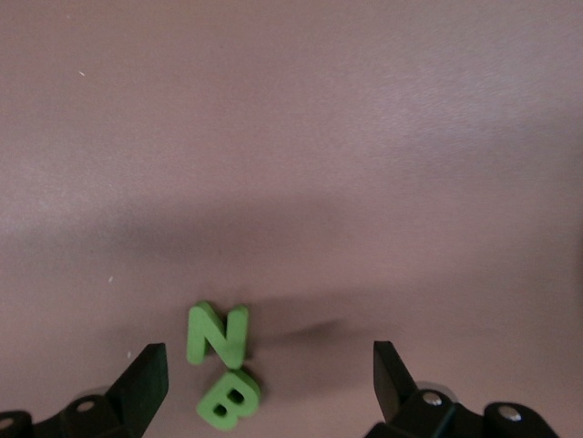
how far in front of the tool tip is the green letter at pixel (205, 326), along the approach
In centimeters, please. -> 2.0 centimeters
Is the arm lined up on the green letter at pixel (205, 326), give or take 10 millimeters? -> no
